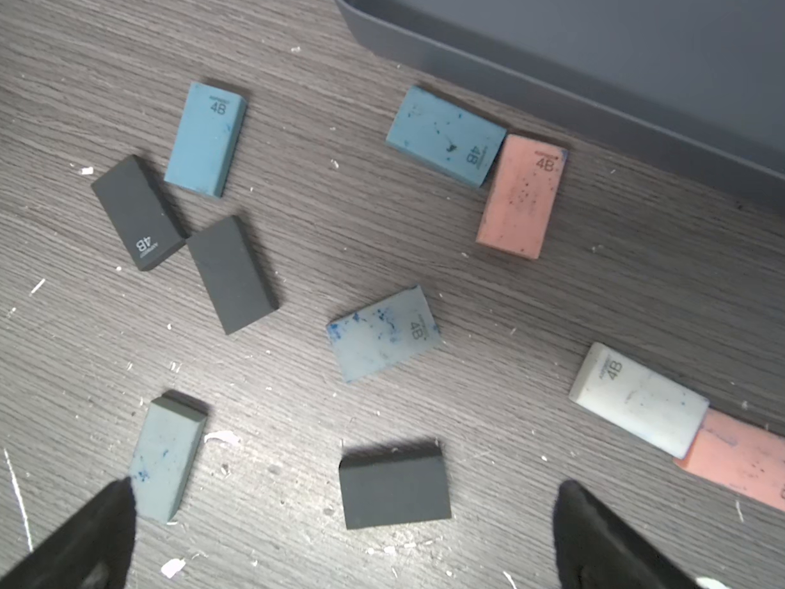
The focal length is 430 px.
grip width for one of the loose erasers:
2.7 cm.
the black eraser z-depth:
17.9 cm.
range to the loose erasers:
19.1 cm.
